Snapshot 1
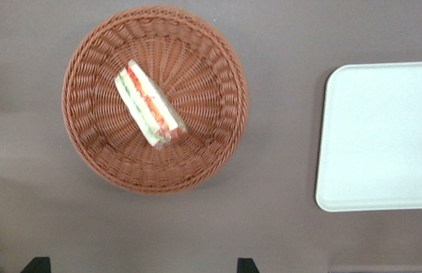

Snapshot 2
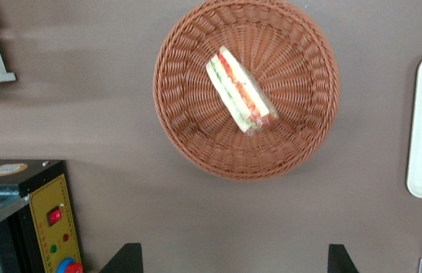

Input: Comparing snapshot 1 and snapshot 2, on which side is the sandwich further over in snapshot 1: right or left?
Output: left
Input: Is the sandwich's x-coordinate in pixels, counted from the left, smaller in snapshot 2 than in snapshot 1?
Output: no
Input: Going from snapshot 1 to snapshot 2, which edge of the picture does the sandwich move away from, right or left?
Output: left
